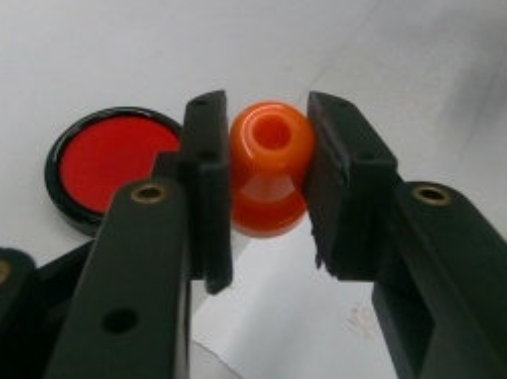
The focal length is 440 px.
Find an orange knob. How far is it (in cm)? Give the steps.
Pixel: (269, 130)
Edge pixels: (272, 103), (272, 234)
Apparent size = 234 - 103 = 131 px
True size ~ 3.0 cm
Depth = focal length * true size / apparent size = 440 * 3.0 / 131 = 10.1 cm
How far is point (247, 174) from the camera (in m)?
0.094
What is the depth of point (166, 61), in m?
0.259
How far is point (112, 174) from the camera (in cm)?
19.3
